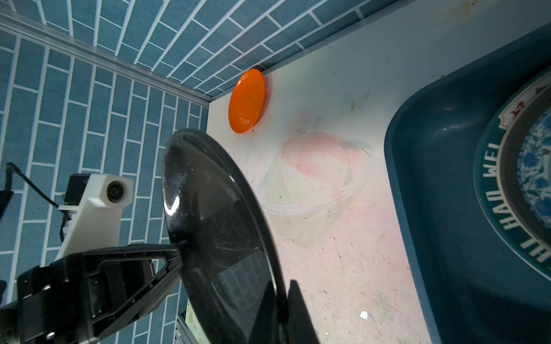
1. If I'm looking through this camera, how far away is pixel (114, 86) (inches)? Round it. Answer in JSON.
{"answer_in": 22}
2. If I'm looking through this camera, how far away is pixel (314, 69) (inches)? Round it. Answer in JSON.
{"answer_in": 14}
3. If I'm looking through this camera, how far away is pixel (324, 243) (inches)? Round it. Answer in JSON.
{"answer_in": 12}
4. If I'm looking through this camera, how far away is pixel (491, 102) (inches)? Round it. Answer in JSON.
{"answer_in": 7}
5. If I'm looking through this camera, how far away is pixel (386, 213) (inches)? Round it. Answer in JSON.
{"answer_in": 10}
